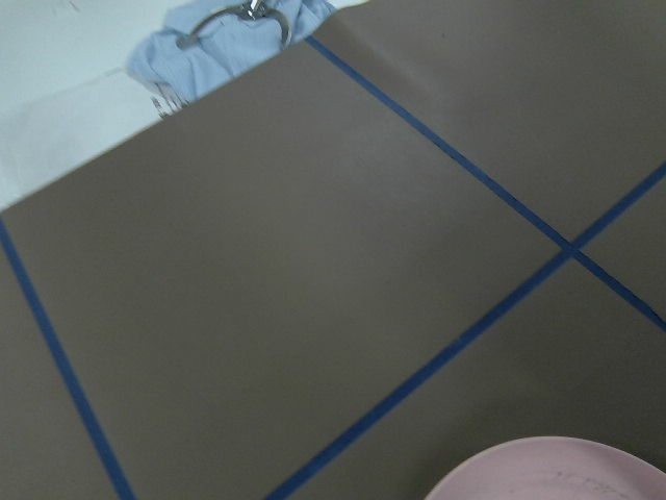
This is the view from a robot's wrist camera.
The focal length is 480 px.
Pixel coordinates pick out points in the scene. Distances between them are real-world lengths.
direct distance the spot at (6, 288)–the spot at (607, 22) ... 69.0 cm.
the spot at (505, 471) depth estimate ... 33.1 cm.
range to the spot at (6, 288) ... 44.3 cm.
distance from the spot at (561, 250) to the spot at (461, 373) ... 14.4 cm.
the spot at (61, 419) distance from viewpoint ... 38.3 cm.
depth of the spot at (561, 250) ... 42.2 cm.
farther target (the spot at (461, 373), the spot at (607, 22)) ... The spot at (607, 22).
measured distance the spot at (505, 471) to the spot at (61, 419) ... 33.8 cm.
